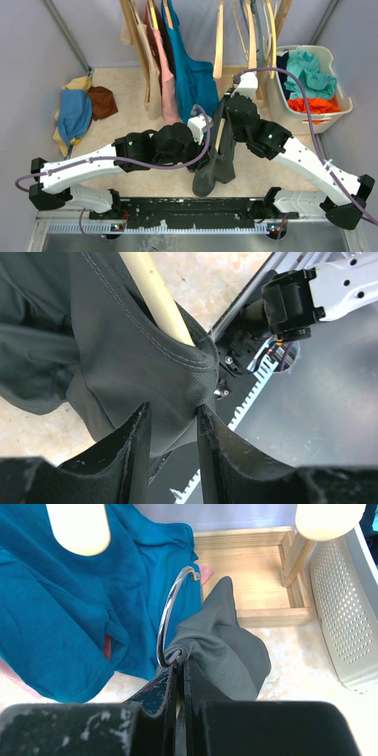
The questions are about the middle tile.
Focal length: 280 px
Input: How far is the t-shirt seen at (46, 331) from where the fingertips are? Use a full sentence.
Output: The gap from the gripper tips to the t-shirt seen at (46, 331) is around 0.264 m.
